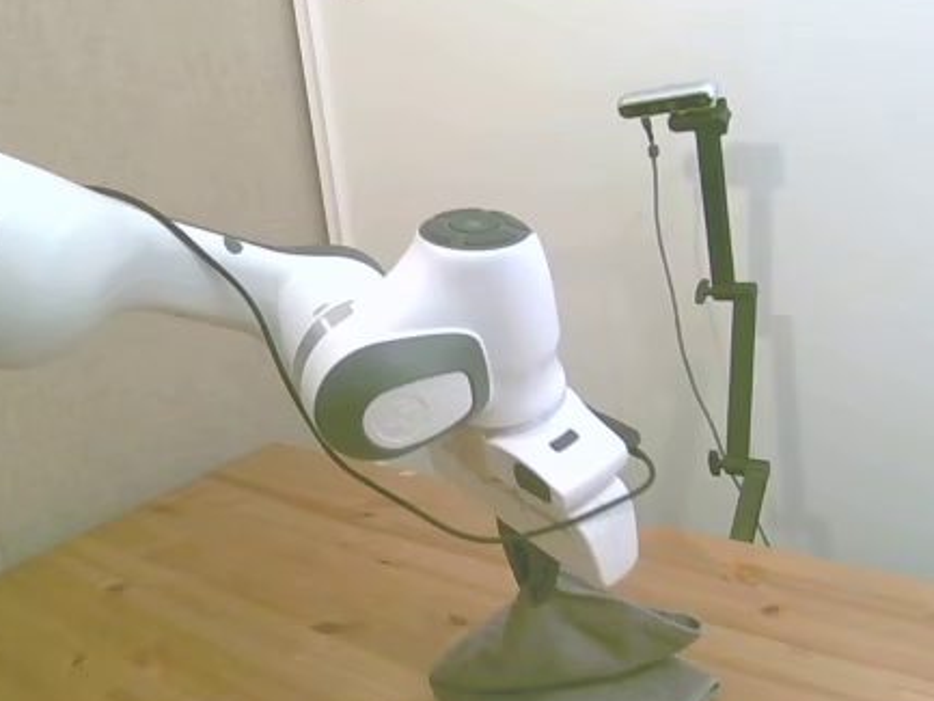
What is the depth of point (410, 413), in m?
0.505
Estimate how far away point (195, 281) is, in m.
0.545
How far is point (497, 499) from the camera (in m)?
0.649
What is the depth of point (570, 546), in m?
0.590
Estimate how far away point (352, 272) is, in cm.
57.4
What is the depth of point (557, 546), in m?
0.605
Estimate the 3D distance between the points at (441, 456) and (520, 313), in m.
0.214
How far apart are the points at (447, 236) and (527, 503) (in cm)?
21.7
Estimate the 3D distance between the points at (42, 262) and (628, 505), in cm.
38.8
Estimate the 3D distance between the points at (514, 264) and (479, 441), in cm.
13.1
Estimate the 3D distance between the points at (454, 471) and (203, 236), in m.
0.282
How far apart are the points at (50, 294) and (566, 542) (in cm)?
37.6
